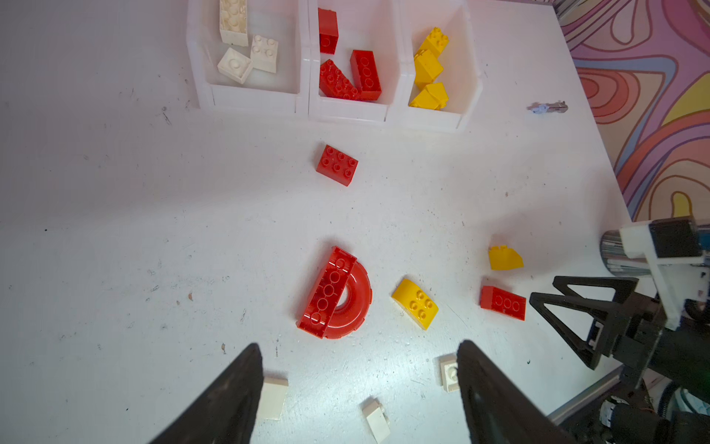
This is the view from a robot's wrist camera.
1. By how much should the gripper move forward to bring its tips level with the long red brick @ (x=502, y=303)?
Around 20.8 centimeters.
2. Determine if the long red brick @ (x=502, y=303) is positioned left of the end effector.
No.
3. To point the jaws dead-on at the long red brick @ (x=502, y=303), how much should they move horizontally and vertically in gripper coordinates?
Right by 21.4 centimeters / down by 18.0 centimeters.
